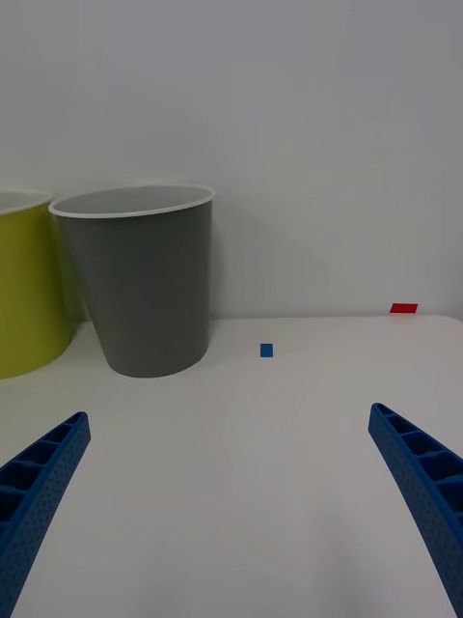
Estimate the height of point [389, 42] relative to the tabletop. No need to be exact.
roughly 40 centimeters
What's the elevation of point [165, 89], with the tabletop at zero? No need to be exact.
roughly 35 centimeters
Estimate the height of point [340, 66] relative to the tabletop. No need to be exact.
roughly 37 centimeters
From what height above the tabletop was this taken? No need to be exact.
roughly 32 centimeters
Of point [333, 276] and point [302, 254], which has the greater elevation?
point [302, 254]
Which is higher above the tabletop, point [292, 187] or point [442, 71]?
point [442, 71]
